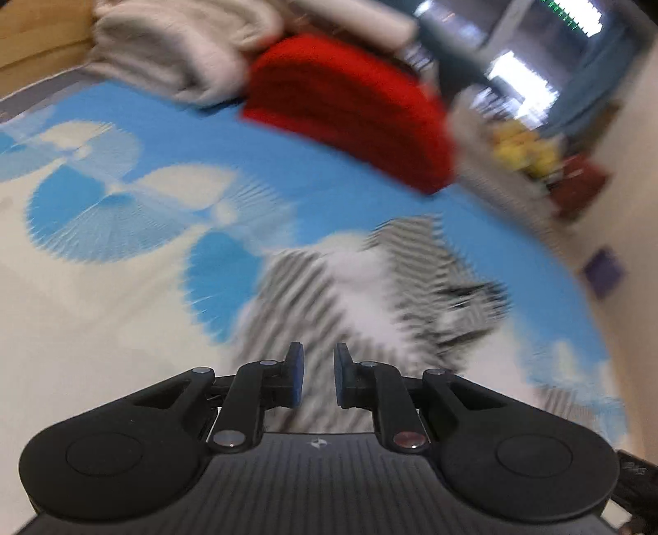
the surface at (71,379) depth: 19.6cm.
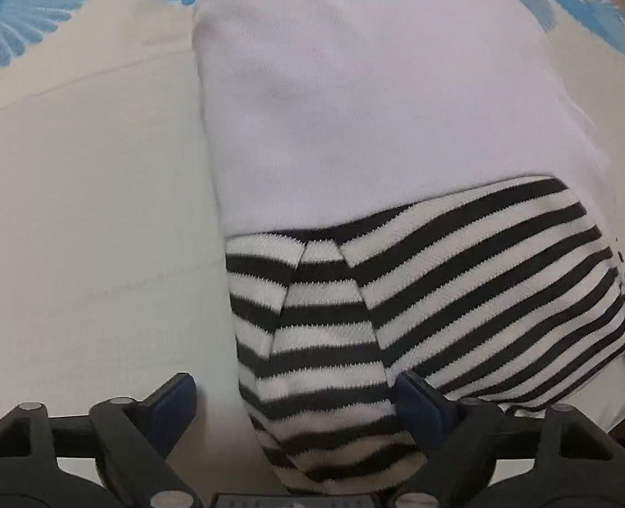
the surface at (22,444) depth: 7.2cm.
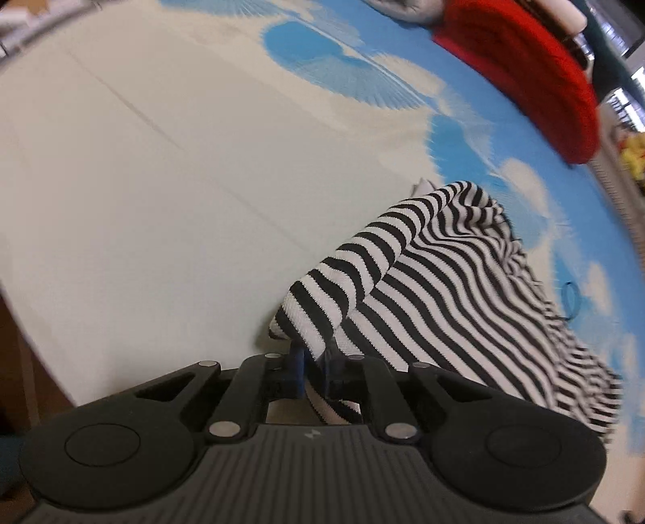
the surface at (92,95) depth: 24.4cm.
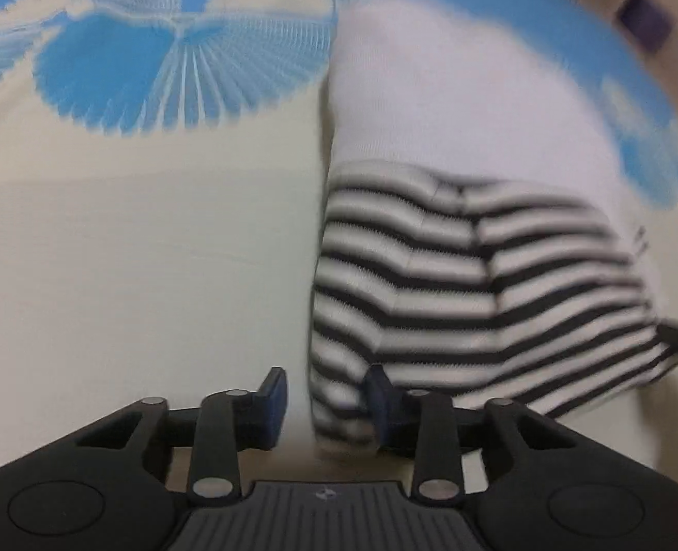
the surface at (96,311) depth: 18.0cm.
